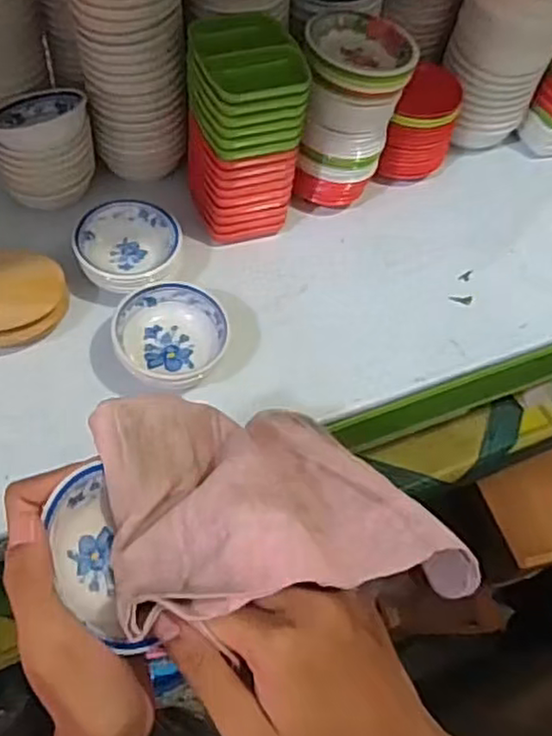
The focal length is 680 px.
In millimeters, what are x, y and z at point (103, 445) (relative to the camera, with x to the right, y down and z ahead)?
(-86, 38, 326)

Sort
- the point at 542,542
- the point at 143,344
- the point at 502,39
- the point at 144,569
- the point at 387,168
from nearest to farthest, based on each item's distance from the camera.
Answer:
1. the point at 144,569
2. the point at 143,344
3. the point at 502,39
4. the point at 387,168
5. the point at 542,542

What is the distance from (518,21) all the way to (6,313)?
1.563ft

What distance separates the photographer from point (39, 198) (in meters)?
0.578

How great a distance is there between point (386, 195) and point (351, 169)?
0.201ft

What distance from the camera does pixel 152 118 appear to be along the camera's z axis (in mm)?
565

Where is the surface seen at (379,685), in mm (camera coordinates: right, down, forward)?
(41, 132, 297)

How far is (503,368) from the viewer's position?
0.577 metres

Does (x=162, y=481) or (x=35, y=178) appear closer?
(x=162, y=481)

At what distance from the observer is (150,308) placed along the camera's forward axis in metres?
0.525

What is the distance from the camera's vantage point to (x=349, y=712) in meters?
0.292

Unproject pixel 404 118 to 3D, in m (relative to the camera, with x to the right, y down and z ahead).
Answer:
(0.108, -0.219, 0.610)

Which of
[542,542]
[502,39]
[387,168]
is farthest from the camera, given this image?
[542,542]

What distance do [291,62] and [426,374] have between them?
258 millimetres

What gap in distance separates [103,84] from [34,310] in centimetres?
19.5

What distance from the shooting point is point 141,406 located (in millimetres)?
348

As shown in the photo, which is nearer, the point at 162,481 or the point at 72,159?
the point at 162,481

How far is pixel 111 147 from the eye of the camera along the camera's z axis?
1.932 ft

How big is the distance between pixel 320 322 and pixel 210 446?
22.4 centimetres

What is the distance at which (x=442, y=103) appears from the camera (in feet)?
2.076

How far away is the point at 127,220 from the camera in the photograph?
573 millimetres

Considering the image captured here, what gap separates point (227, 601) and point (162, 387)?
246mm

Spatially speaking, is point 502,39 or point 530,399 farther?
point 530,399
